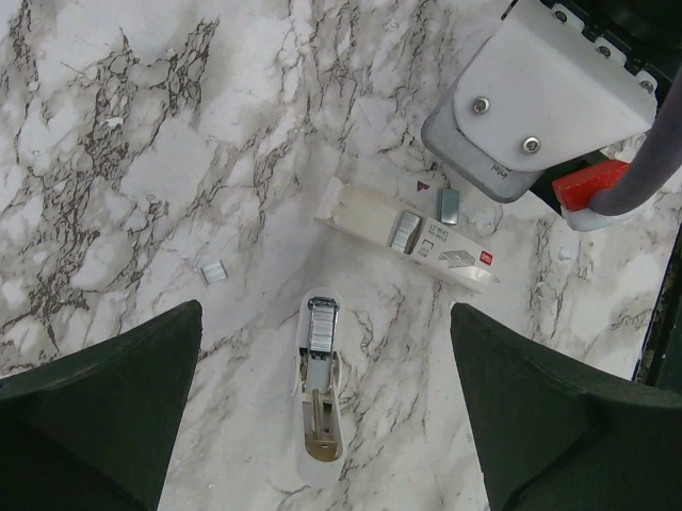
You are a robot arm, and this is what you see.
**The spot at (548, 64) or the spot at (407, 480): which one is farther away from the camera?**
The spot at (407, 480)

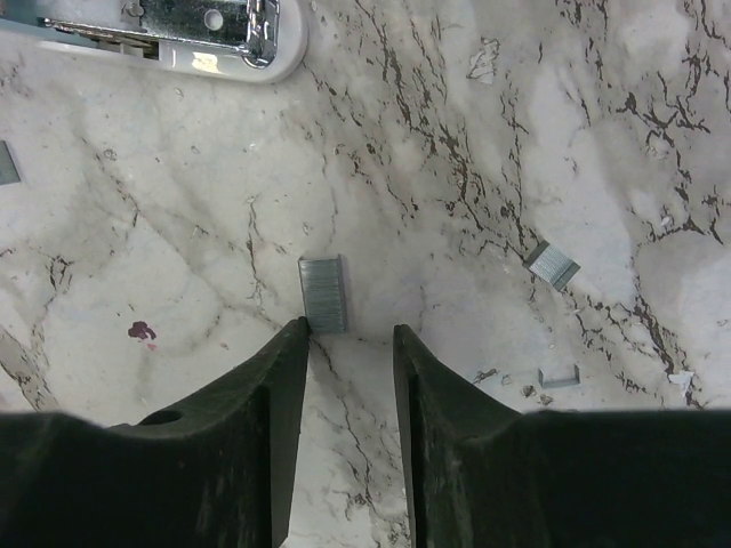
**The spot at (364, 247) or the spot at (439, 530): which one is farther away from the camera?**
The spot at (364, 247)

